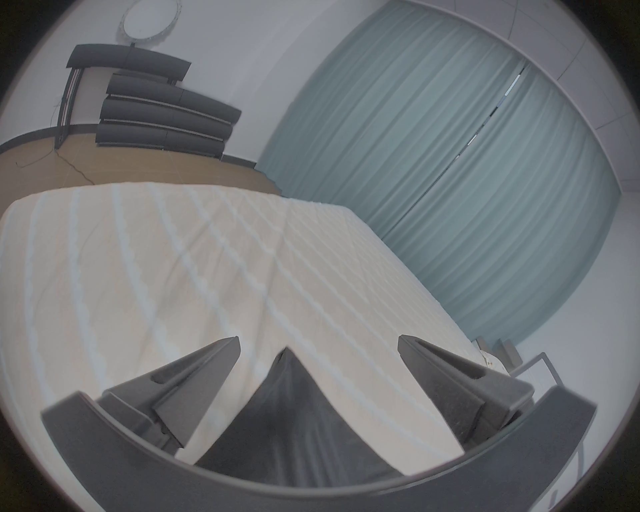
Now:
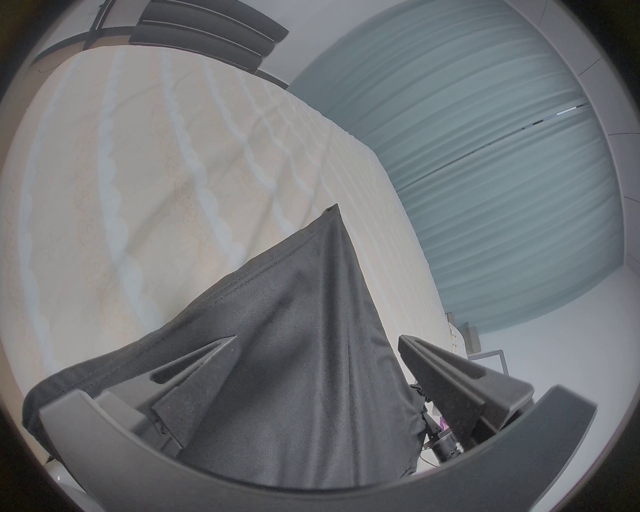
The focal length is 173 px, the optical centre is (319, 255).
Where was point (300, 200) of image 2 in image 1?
[234, 367]
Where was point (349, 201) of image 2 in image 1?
[316, 312]
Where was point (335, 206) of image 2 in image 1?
[289, 345]
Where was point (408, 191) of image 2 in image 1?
[397, 232]
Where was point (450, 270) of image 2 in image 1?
[466, 296]
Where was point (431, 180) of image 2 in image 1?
[415, 214]
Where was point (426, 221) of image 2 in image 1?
[424, 256]
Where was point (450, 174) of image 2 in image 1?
[432, 201]
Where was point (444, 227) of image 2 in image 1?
[444, 255]
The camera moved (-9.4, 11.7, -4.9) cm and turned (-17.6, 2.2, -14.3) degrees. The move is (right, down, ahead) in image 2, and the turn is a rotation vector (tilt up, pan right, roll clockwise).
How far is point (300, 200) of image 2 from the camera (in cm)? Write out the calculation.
Same point in image 1: (234, 367)
Lens distortion: too large to triangulate
Estimated depth ≈ 22.7 cm
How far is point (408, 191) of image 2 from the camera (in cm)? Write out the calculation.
Same point in image 1: (397, 232)
Lens distortion: too large to triangulate
Estimated depth ≈ 129.9 cm
